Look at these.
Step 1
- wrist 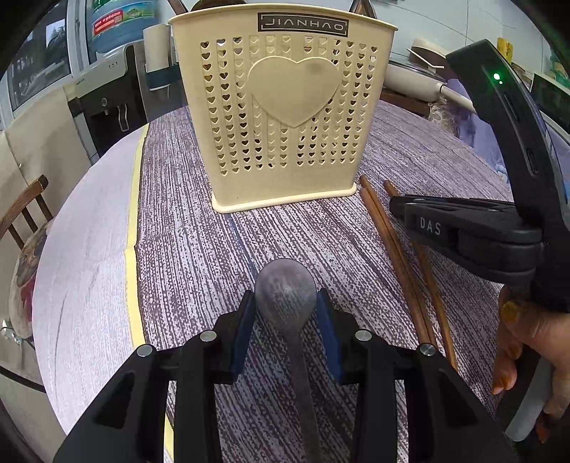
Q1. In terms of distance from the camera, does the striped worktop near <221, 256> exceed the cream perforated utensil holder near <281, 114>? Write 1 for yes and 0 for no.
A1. 1

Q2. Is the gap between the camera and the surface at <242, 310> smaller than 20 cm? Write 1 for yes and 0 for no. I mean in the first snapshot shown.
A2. 1

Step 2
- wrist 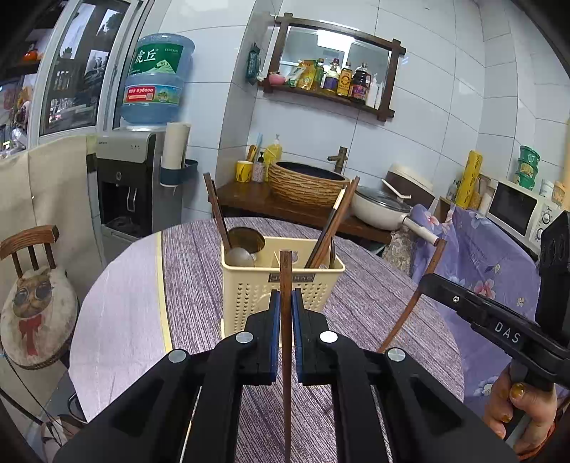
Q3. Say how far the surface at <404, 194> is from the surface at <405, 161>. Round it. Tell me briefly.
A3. Estimated: 32 cm.

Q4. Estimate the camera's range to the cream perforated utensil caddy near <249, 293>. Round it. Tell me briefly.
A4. Somewhere near 23 cm.

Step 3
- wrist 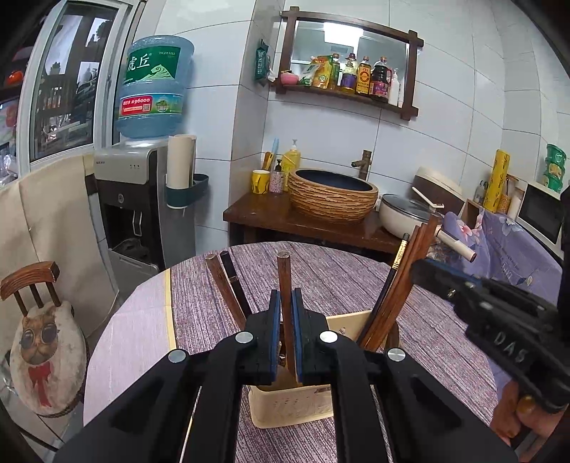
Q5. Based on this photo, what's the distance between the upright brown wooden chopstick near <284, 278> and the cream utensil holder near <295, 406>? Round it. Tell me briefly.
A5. Roughly 13 cm.

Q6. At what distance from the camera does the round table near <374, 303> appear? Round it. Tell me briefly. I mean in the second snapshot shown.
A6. Approximately 44 cm.

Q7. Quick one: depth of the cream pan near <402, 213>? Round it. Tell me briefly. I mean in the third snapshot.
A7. 69 cm from the camera.

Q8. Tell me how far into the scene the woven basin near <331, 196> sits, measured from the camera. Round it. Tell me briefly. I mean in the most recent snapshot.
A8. Roughly 73 cm from the viewpoint.

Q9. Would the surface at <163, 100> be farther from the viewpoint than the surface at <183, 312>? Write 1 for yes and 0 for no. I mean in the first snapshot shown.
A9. 1

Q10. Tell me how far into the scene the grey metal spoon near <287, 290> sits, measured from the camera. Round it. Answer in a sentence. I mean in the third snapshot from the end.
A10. The depth is 13 cm.

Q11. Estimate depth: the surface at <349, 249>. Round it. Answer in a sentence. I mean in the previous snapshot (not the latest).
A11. The camera is 65 cm from the surface at <349, 249>.

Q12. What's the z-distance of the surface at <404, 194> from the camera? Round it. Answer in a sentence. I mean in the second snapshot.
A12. The camera is 94 cm from the surface at <404, 194>.

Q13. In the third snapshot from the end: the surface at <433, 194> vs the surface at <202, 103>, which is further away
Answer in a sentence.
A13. It's the surface at <433, 194>.

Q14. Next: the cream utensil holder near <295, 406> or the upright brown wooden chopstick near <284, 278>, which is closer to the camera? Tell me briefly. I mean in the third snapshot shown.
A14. Closer: the upright brown wooden chopstick

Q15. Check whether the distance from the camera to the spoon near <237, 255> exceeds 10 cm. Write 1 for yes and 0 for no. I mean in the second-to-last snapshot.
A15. 1

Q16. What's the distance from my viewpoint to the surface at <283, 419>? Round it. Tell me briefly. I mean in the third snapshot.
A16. Approximately 18 cm.

